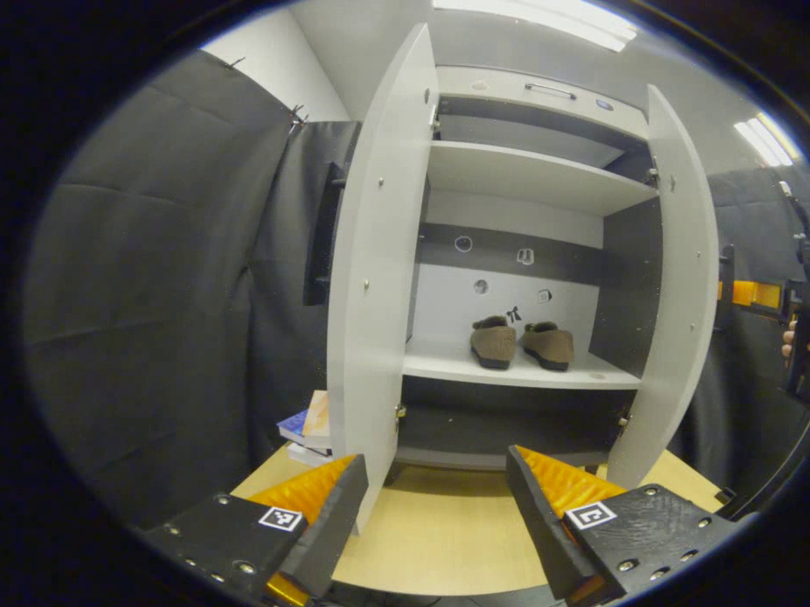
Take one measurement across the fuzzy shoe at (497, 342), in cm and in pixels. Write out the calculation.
True span ≈ 8.9 cm
Opposite edges: (471, 342), (515, 342)
Span in pixels = 515 - 471 = 44 px
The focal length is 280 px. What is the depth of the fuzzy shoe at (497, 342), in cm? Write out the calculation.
Distance from the camera = focal length * true span / span in pixels = 280 * 8.9 / 44 = 56.6 cm
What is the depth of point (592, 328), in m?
0.677
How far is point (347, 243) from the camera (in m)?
0.193
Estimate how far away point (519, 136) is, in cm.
53.9
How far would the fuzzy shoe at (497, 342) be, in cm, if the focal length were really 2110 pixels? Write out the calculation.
Distance from the camera = focal length * true span / span in pixels = 2110 * 8.9 / 44 = 426.8 cm
